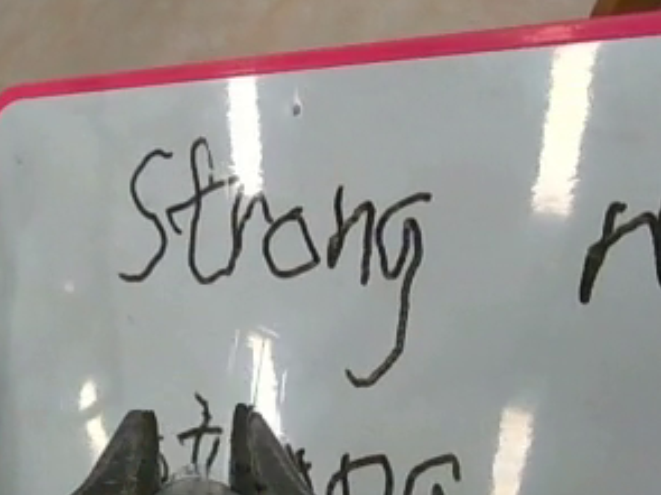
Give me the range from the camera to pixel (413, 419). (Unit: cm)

23.1 cm or so.

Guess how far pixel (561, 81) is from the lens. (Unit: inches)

Looks like 8.3 in.

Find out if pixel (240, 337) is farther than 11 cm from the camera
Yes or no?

yes

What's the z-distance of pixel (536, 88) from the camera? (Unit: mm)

Pixel (536, 88) sits about 213 mm away.

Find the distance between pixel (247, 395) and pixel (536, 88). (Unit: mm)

~115 mm

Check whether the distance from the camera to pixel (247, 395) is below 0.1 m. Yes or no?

no

